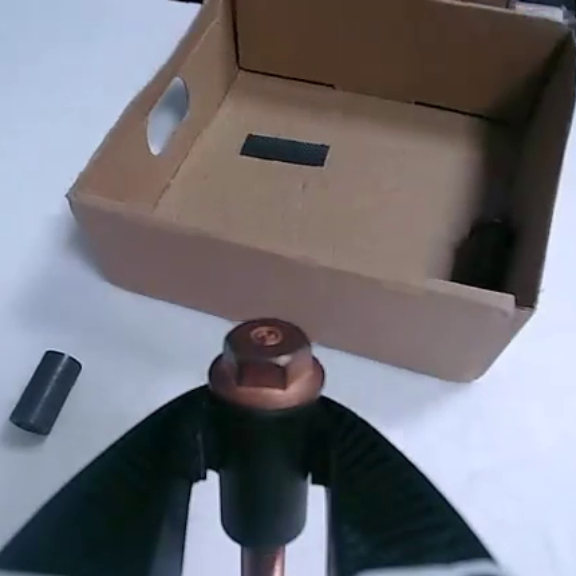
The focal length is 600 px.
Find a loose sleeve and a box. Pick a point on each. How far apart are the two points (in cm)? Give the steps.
Loose sleeve: pixel (42, 391), depth ~ 25.9 cm
Box: pixel (288, 287), depth ~ 25.2 cm
Offset in the image plane ~ 11.4 cm
Depth offset = 25.9 - 25.2 = 0.7 cm
Straight-line distance = sqrt(offset in the image plane**2 + depth offset**2) = sqrt(11.4**2 + 0.7**2) = 11.4 cm
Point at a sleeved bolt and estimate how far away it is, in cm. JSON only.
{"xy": [268, 363], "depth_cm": 11.4}
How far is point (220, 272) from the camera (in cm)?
25.8
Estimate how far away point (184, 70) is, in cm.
32.6
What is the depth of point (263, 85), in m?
0.390
